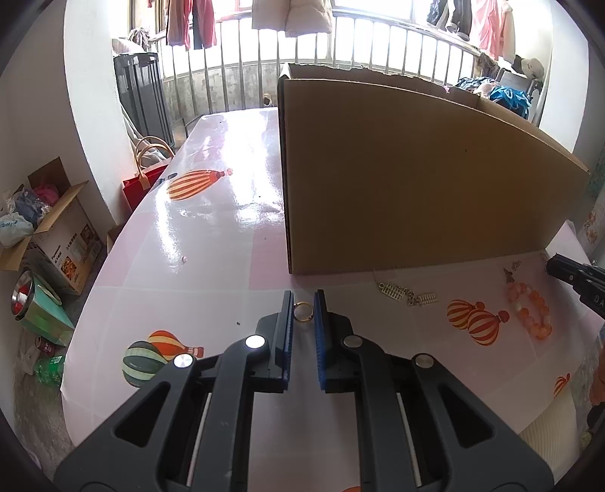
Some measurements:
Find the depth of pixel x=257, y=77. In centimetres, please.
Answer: about 149.3cm
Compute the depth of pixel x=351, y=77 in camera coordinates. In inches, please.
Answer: about 8.9in
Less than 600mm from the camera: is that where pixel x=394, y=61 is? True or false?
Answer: false
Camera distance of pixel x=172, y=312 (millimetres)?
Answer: about 127mm
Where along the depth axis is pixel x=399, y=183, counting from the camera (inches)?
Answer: about 3.9in
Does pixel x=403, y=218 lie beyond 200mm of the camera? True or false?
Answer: false
